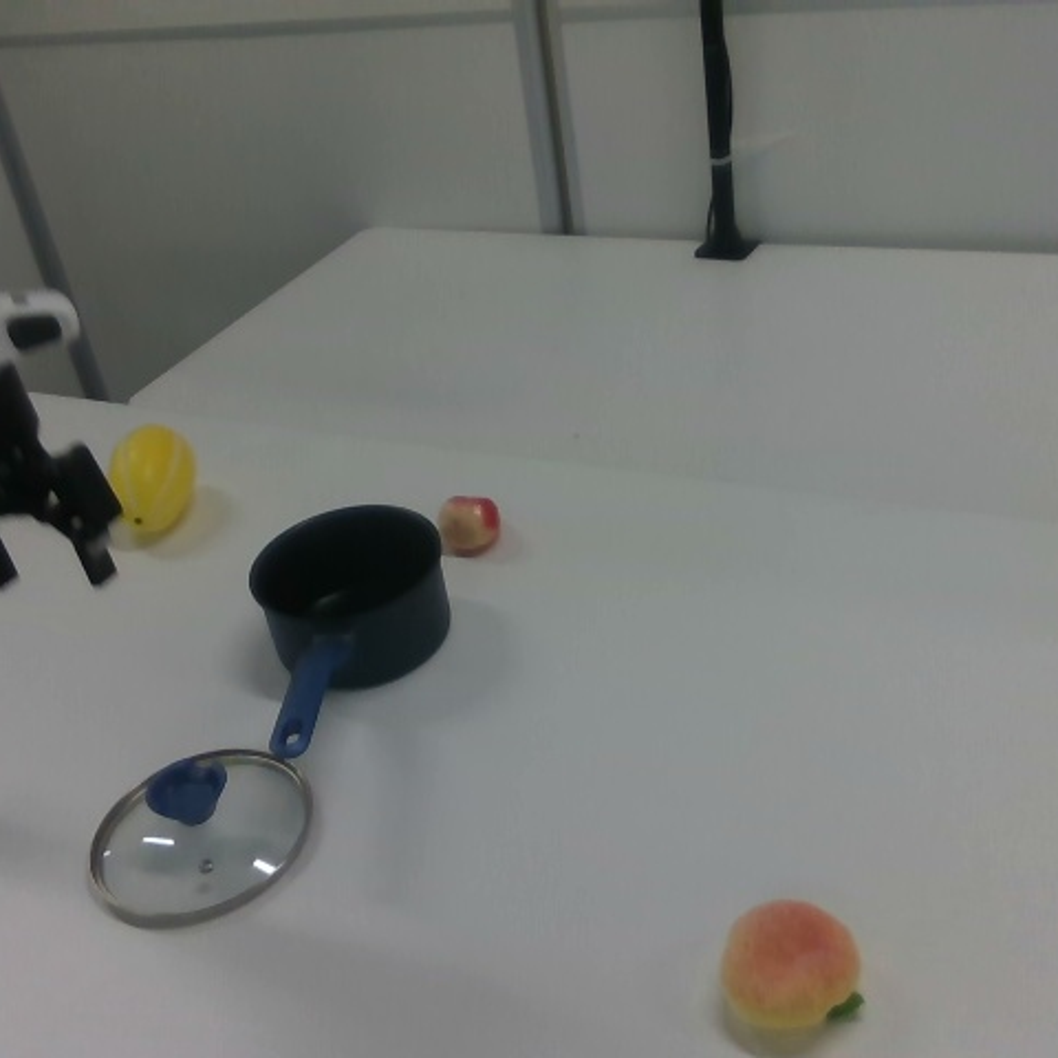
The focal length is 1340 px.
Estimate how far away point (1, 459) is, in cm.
90.2
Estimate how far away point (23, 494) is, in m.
0.907
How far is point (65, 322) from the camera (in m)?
0.879
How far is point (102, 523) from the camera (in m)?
0.908
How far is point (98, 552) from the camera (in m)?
0.928
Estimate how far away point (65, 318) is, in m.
0.878
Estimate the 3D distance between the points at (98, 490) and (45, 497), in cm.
4.3
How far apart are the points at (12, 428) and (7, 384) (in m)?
0.029
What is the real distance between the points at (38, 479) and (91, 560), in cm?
6.8
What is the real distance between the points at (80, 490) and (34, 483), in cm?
3.6
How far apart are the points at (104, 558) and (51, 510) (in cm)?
4.9
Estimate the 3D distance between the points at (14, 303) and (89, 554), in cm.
17.8
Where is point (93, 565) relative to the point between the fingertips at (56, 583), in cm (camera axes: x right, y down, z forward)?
3.8, -1.4, -3.4
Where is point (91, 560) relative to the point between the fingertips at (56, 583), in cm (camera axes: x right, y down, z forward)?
3.7, -1.7, -3.5
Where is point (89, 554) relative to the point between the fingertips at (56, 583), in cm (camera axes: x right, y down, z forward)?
3.6, -2.1, -3.8
